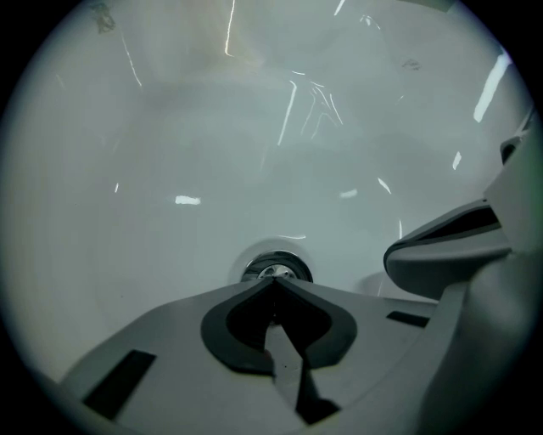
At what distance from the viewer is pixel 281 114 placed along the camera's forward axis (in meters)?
0.182

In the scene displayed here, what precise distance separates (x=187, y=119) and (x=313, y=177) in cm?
18.4

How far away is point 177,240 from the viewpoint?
96mm

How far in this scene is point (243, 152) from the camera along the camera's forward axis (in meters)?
0.135

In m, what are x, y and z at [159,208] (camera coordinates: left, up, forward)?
(0.105, 0.007, 0.096)

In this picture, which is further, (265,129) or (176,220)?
(265,129)

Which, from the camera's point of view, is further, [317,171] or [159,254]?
[317,171]

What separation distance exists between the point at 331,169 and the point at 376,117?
195 mm

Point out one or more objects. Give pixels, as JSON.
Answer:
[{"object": "stopper", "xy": [276, 270]}]

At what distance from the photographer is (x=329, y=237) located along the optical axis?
12.8 centimetres

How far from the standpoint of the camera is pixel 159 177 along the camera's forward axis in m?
0.101

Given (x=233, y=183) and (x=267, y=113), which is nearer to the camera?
(x=233, y=183)

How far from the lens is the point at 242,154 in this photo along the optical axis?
0.134 meters

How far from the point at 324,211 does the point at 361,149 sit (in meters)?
0.156

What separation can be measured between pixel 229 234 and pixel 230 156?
84 millimetres

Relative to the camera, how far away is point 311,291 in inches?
3.00

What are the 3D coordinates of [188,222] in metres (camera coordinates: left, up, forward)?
(0.073, -0.006, 0.101)

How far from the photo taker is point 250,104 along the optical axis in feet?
0.562
